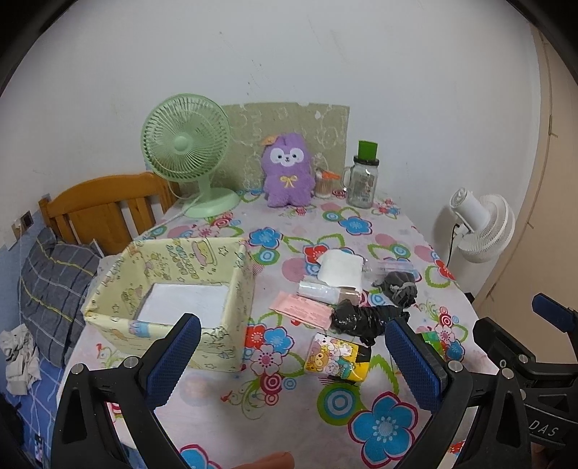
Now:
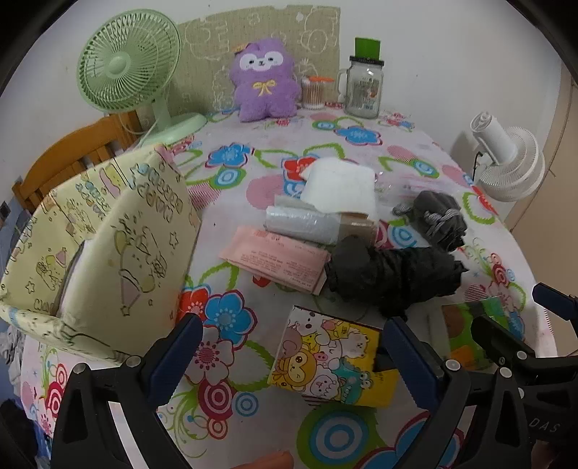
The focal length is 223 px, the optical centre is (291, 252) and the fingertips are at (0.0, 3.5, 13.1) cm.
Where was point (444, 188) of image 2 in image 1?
[409, 267]
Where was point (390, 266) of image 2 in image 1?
[365, 315]
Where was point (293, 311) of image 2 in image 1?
[316, 334]
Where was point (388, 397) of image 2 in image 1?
[363, 375]
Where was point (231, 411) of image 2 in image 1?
[281, 387]
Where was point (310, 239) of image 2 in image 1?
[323, 301]
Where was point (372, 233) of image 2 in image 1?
[357, 298]
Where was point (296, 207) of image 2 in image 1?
[316, 283]
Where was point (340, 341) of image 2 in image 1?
[339, 348]
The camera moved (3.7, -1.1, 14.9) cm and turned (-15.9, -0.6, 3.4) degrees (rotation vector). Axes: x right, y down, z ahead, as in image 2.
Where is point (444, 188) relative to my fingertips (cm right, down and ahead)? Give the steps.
Same point in image 1: (409, 267)
Lens distortion: too large to triangulate
Depth ≈ 20.7 cm
Right of the camera ≈ 17.9 cm
Down from the camera ≈ -7.5 cm
From the fingertips = (right, down, depth) - fingertips = (17.9, -7.5, 20.7) - (0.0, 3.5, 13.1) = (17.9, -11.0, 7.6) cm
If I closed now, would that point be between the fingertips? no
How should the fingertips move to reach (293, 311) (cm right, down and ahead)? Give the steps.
Same point in image 1: (316, 334)
Lens distortion: too large to triangulate
Depth ≈ 13.3 cm
Right of the camera = (x - centre x) · depth / focal length = (293 - 291) · 13.3 / 223 = 0.1 cm
Down from the camera = (y - centre y) · depth / focal length = (311 - 252) · 13.3 / 223 = 3.5 cm
From the fingertips = (right, down, depth) - fingertips = (0.1, 3.5, 13.3) - (0.0, 3.5, 13.1) = (0.1, 0.0, 0.2) cm
If I closed now, would that point be between the fingertips? yes
